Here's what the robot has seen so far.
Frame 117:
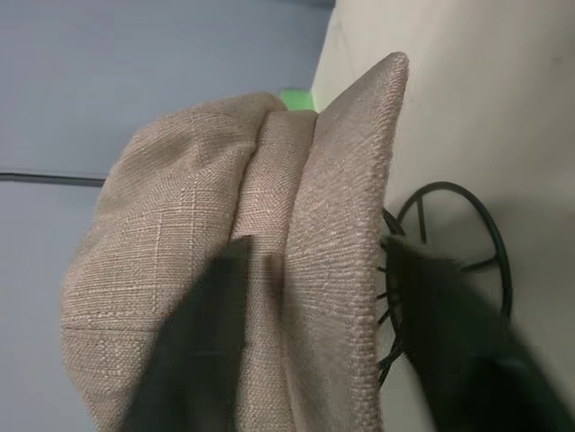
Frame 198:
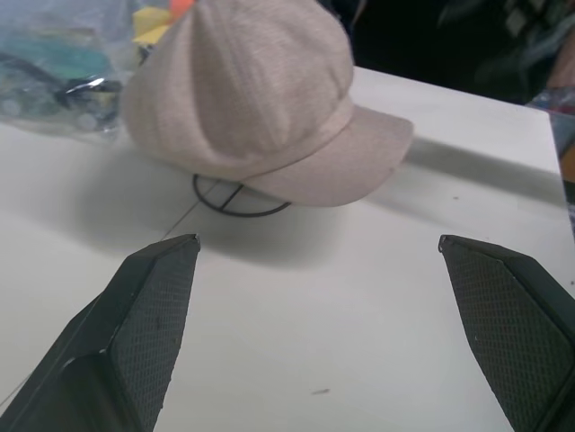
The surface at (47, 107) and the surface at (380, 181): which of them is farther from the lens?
surface at (47, 107)
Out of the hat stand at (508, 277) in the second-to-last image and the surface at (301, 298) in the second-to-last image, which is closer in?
surface at (301, 298) in the second-to-last image
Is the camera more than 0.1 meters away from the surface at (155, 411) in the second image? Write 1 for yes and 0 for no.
0
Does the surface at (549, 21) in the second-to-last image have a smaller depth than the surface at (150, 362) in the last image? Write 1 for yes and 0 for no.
0
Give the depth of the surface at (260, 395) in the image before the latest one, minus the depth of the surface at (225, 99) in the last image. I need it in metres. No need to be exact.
-0.14
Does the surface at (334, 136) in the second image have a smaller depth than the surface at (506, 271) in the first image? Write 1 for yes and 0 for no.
0
